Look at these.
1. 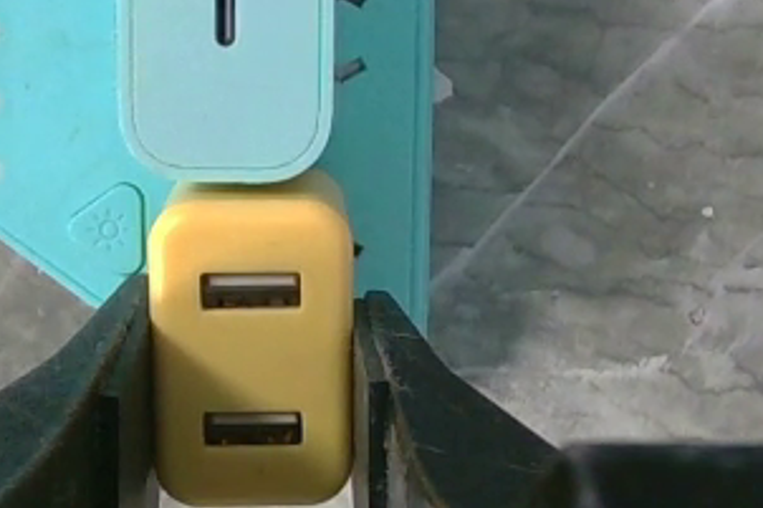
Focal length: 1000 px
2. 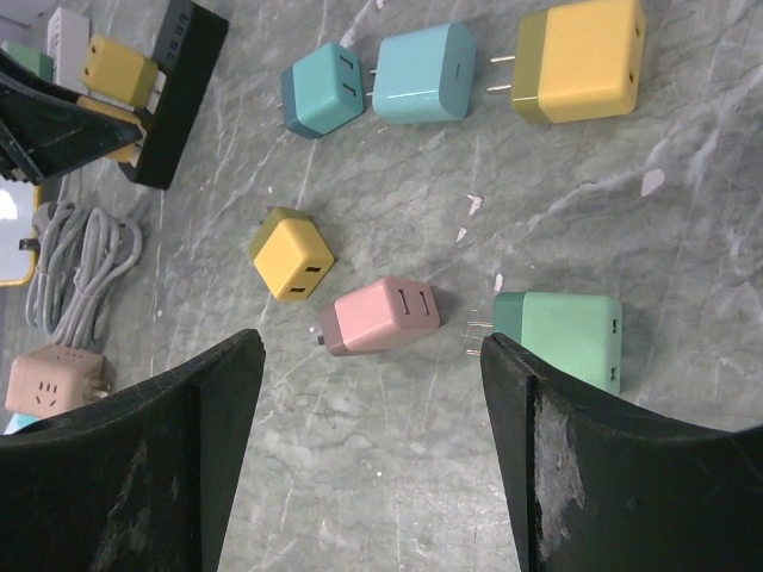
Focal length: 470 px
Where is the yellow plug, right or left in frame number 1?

left

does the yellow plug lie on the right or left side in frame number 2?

right

